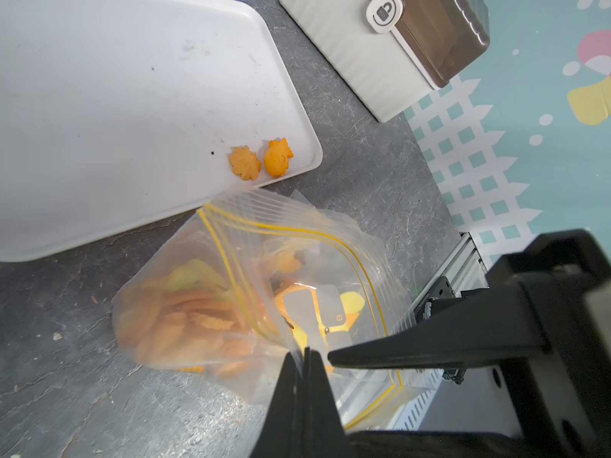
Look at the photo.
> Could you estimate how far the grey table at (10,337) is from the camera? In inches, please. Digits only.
7.0
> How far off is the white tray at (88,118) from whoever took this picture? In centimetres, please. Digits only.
23.6
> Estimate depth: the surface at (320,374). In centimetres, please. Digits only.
8.2
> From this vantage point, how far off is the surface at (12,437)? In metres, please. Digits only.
0.170
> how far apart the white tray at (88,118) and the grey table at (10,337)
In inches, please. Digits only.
7.1
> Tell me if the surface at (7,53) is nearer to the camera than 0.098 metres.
no
